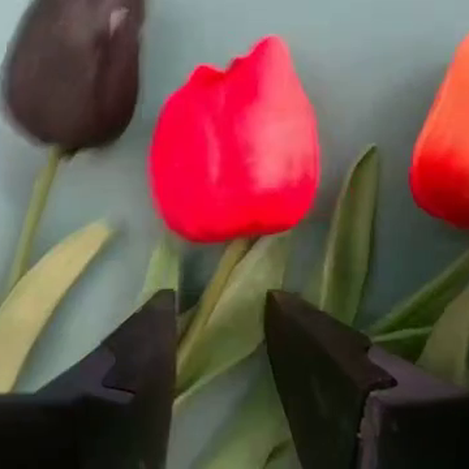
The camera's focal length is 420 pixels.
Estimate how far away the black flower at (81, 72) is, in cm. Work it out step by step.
Actual span ≈ 3.4 cm
Edge pixels: (1, 66), (138, 77)
Span in pixels = √((138 − 1)² + (77 − 66)²) = 137 px
Distance = focal length × actual span ÷ span in pixels = 420 × 3.4 ÷ 137 = 10.4 cm
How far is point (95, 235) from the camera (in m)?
0.125
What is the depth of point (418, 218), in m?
0.096
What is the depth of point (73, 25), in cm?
9.7
